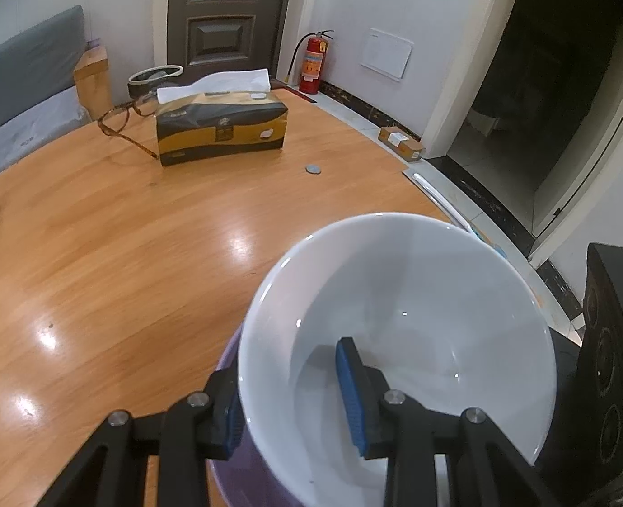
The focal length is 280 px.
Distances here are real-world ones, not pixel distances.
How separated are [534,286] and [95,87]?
1949 mm

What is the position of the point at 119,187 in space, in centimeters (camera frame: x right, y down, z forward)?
(-21.9, -8.2, 25.7)

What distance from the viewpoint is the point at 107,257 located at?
0.200m

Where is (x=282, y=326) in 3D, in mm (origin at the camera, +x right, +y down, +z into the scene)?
(-10, 26, 96)

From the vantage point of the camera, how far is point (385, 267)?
120 mm

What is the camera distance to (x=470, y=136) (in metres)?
2.083

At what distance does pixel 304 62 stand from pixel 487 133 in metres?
1.962

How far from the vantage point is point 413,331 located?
0.132 meters

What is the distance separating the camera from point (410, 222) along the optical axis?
0.369 feet

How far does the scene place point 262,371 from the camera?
0.262 ft

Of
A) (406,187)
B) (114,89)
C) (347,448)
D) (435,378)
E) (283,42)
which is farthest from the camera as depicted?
(283,42)

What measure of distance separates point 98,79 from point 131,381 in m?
0.914

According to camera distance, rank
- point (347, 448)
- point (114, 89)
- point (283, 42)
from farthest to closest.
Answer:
point (283, 42) → point (114, 89) → point (347, 448)

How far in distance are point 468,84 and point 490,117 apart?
1.479m

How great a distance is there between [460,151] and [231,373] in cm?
214.8

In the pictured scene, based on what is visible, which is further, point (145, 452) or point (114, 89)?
point (114, 89)

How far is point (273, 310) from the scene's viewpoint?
90 millimetres

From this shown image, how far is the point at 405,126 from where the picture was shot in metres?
1.477

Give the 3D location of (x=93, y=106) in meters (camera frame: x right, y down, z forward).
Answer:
(-0.677, -0.490, 0.581)

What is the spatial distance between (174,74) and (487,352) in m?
1.431

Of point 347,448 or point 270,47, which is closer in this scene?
point 347,448

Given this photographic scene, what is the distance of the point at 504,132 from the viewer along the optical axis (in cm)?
233.9

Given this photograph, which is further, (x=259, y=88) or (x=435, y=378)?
(x=259, y=88)
